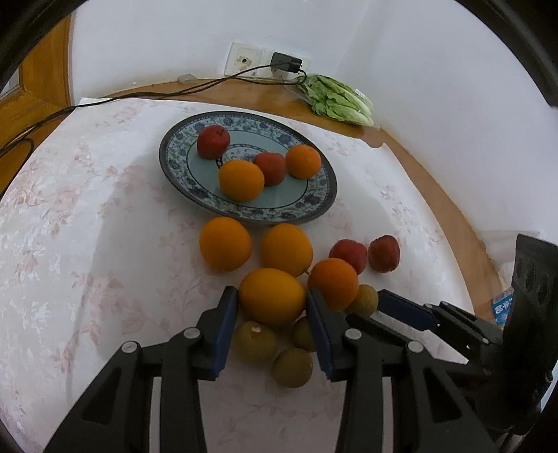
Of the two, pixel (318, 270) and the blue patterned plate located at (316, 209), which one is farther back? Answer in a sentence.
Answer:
Of pixel (318, 270) and the blue patterned plate located at (316, 209), the camera is farther from the blue patterned plate located at (316, 209).
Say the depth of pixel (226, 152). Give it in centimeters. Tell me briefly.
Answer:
The distance from the camera to pixel (226, 152) is 20.1 cm.
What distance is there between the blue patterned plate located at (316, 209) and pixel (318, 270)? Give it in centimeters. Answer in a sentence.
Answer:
The distance separating the blue patterned plate located at (316, 209) and pixel (318, 270) is roughly 6.4 cm.
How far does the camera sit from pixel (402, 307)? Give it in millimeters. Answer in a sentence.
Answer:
From the viewpoint of this photo, pixel (402, 307) is 139 mm away.
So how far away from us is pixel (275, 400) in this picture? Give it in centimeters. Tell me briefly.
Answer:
Pixel (275, 400) sits 10.0 cm from the camera.
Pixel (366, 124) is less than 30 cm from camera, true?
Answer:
no
